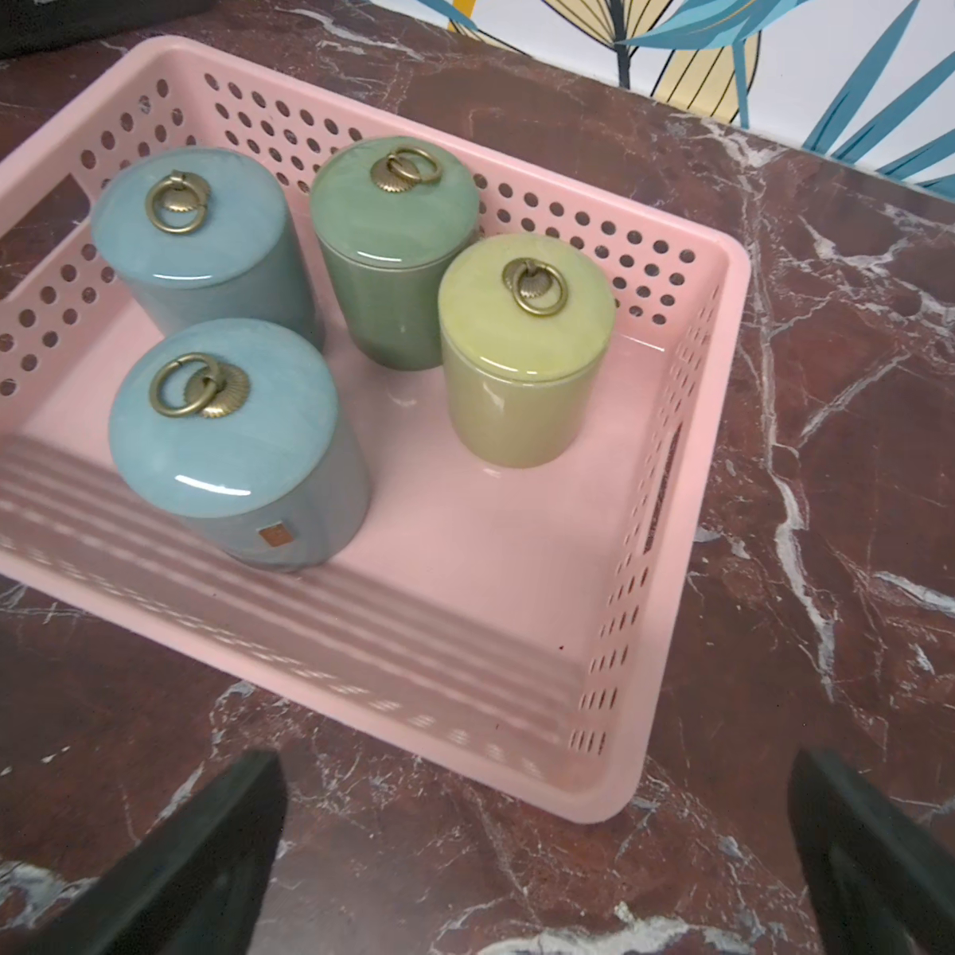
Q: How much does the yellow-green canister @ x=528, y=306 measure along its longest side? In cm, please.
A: 10.9
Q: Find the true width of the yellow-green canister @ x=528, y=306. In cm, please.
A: 7.2
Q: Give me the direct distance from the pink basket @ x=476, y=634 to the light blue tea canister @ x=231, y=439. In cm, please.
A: 13.7
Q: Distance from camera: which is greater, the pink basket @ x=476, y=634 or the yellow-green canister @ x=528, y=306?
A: pink basket
